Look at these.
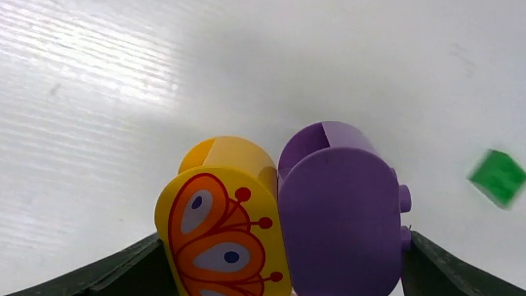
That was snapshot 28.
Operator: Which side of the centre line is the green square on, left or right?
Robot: Right.
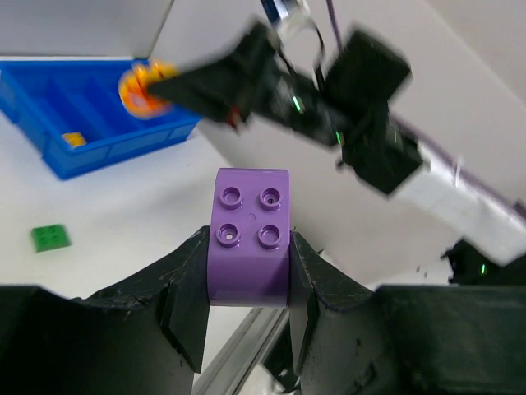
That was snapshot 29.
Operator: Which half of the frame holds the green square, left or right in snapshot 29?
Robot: Left.
